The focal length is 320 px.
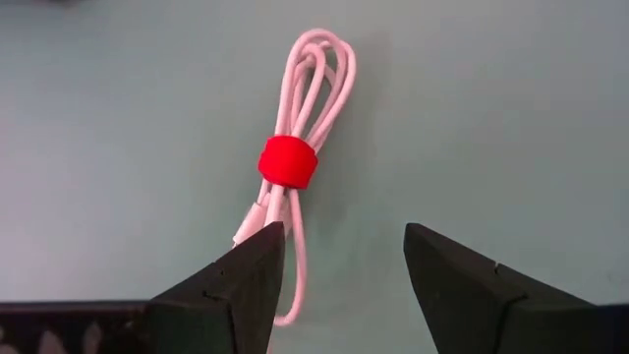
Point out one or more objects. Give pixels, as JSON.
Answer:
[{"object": "red band", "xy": [287, 159]}, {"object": "white USB-C cable", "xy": [313, 89]}]

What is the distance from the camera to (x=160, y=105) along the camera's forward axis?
0.163 meters

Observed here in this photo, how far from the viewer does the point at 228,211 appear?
16.7 cm

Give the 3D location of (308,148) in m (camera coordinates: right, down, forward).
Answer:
(-0.004, -0.013, 0.137)

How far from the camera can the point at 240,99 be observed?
17.0 cm

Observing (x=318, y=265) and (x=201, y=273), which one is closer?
(x=201, y=273)

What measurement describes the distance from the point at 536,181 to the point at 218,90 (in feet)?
0.645

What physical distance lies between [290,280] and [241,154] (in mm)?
72

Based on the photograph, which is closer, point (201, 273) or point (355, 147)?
point (201, 273)

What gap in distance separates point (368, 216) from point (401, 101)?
0.069 m

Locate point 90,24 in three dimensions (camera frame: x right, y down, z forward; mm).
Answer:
(-114, -78, 158)

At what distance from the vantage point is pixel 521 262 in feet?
0.634

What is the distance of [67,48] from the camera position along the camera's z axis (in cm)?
15.6

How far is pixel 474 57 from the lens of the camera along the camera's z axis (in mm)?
192

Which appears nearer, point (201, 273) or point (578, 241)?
point (201, 273)

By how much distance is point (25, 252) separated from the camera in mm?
152

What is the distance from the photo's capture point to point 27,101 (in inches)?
6.03

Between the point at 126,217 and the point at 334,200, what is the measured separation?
10.8 centimetres
